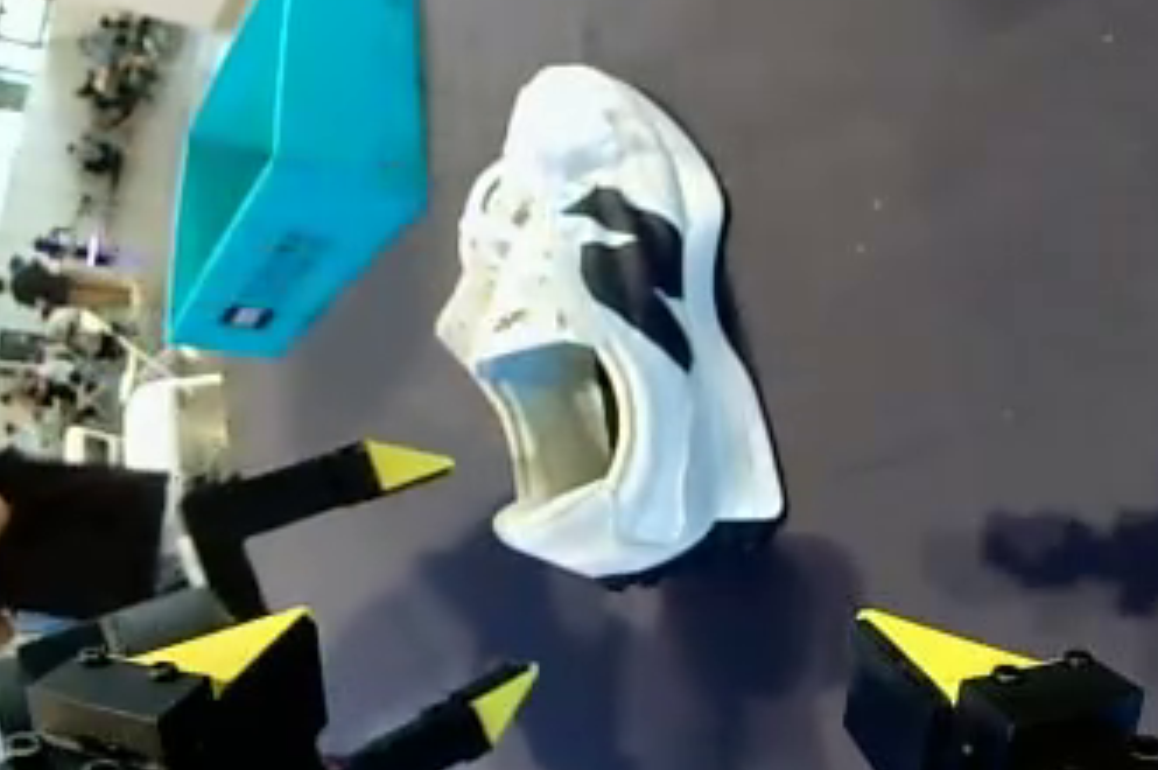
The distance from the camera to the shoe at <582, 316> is 12 inches.
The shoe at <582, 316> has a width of 5 inches.
